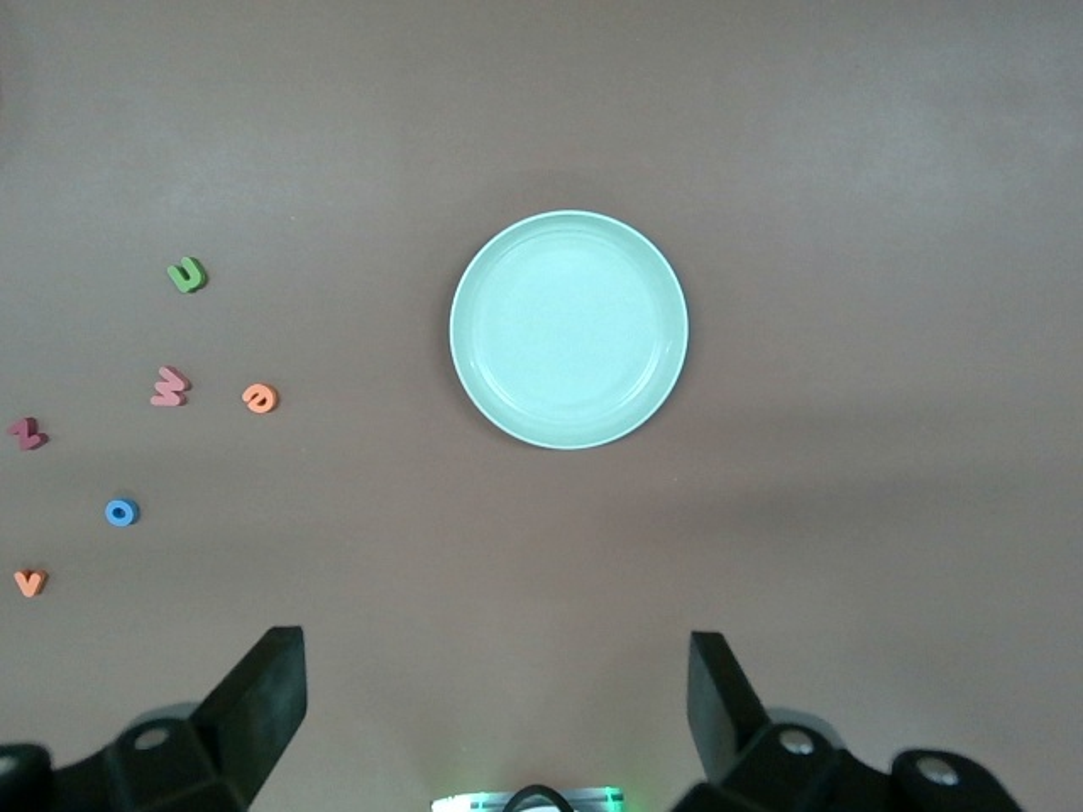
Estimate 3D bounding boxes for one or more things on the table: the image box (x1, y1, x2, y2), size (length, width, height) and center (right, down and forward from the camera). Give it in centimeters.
turquoise plate: [450, 211, 689, 450], [19.3, 19.3, 2.0], [2.3, -6.3, 55.8] cm

